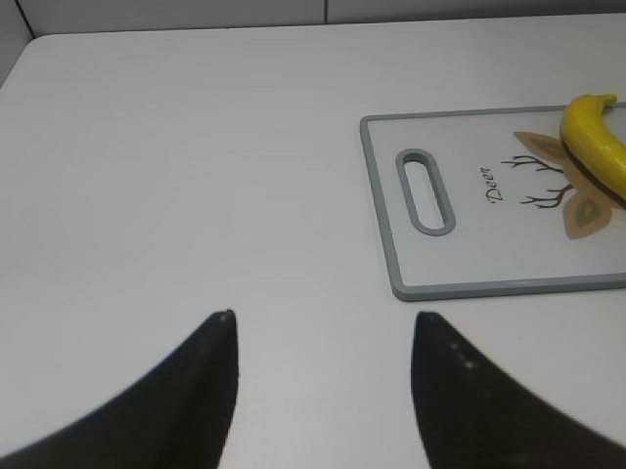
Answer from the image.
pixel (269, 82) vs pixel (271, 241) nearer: pixel (271, 241)
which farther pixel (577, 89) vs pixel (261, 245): pixel (577, 89)
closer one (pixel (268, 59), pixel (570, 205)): pixel (570, 205)
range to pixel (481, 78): 22.9 in
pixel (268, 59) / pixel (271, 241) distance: 11.5 in
